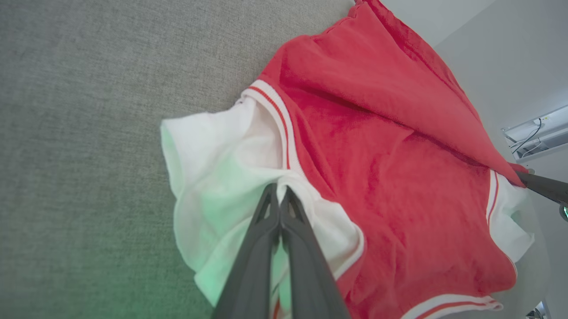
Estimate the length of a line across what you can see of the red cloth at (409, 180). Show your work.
Real size ≈ 26.1 cm
Edge pixels: (347, 16), (452, 293)
Apparent size = √((452 - 347)² + (293 - 16)²) = 296 px
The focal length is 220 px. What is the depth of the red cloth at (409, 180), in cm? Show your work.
Distance from the camera = focal length × real size / apparent size = 220 × 26.1 / 296 = 19.4 cm
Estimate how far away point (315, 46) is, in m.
0.160
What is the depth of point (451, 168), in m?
0.219
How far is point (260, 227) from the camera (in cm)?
7.1
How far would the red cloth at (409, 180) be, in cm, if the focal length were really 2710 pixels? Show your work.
Distance from the camera = focal length × real size / apparent size = 2710 × 26.1 / 296 = 239.0 cm
